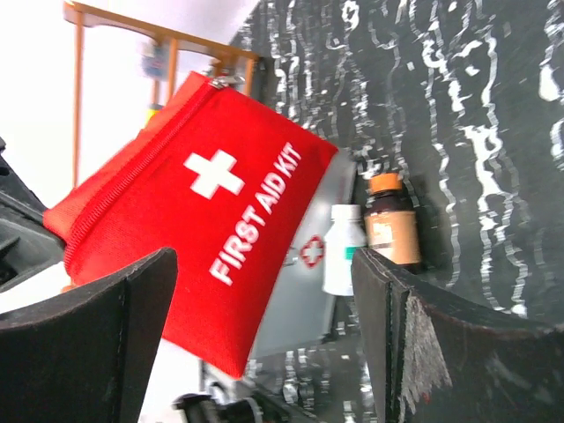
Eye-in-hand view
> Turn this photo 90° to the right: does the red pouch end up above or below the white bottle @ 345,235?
Above
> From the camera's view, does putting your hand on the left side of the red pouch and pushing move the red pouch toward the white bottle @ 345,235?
Yes
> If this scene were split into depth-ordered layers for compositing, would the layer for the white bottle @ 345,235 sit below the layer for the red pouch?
Yes
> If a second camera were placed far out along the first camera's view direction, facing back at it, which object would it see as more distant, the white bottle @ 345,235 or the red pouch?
The red pouch
